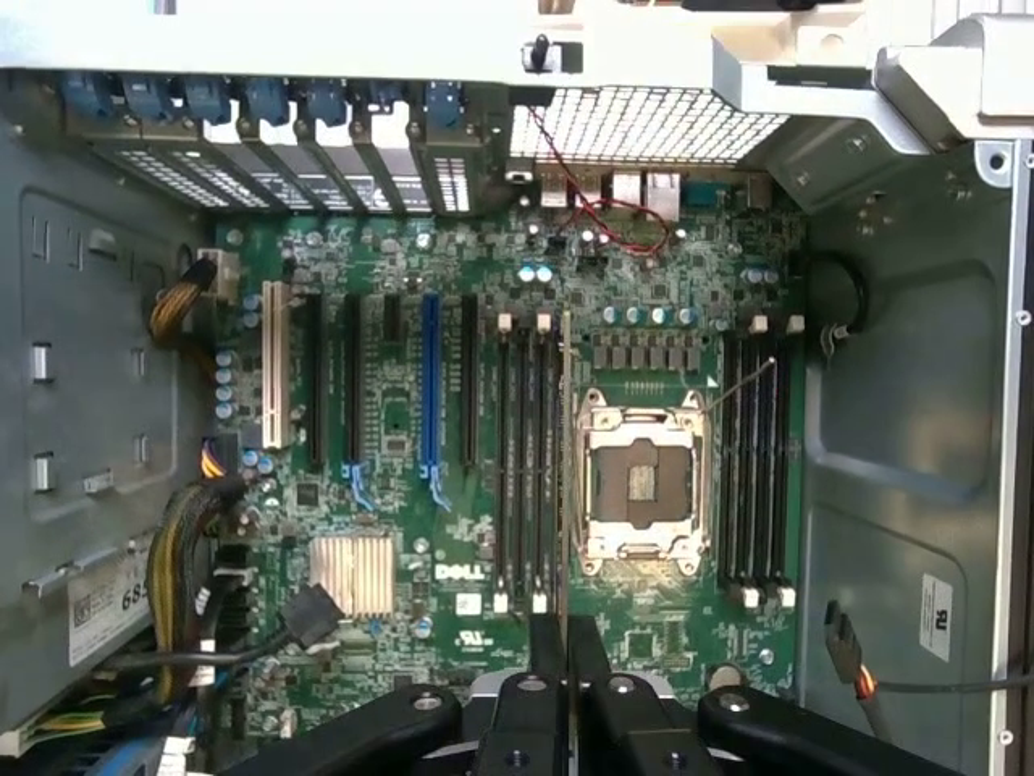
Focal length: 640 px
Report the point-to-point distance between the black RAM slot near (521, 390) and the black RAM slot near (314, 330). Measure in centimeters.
That's roughly 11.6 centimeters.
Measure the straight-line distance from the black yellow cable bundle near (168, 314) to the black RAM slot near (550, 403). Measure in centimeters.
The distance is about 18.9 centimeters.
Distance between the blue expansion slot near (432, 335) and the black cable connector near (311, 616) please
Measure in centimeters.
It's about 15.3 centimeters.
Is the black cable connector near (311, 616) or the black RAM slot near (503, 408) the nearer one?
It's the black cable connector.
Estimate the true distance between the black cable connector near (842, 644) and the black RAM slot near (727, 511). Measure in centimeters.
That's roughly 13.8 centimeters.
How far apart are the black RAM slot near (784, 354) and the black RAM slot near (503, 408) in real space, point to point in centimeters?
I'd say 15.8 centimeters.
